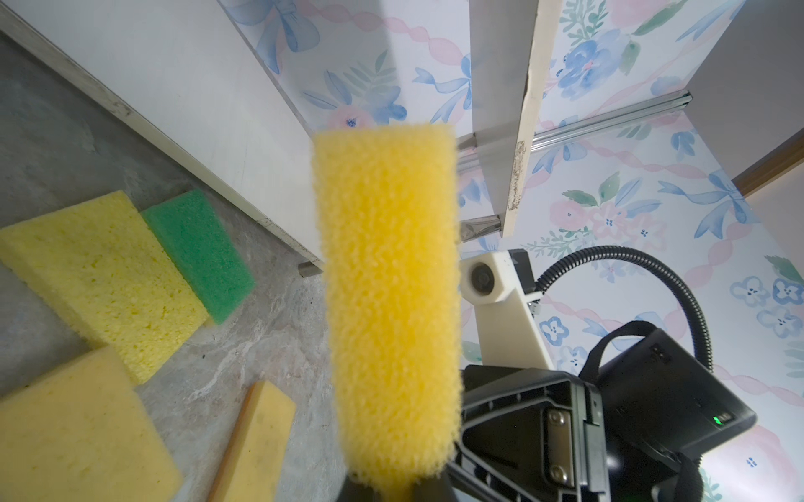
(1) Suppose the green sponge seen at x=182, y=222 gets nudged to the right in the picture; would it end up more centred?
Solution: yes
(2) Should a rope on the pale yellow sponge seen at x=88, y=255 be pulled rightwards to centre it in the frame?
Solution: yes
